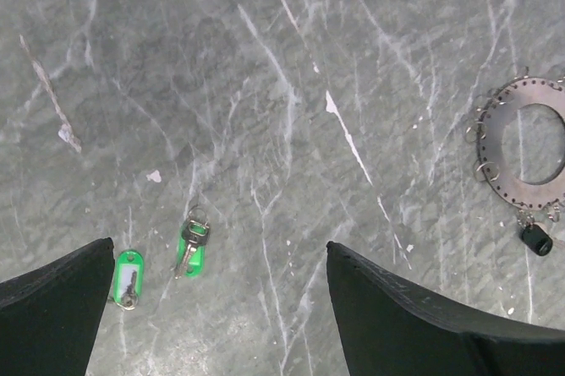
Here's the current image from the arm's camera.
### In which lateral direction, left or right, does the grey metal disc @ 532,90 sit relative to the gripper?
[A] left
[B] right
[B] right

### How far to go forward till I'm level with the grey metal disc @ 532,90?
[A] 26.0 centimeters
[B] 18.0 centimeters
[A] 26.0 centimeters

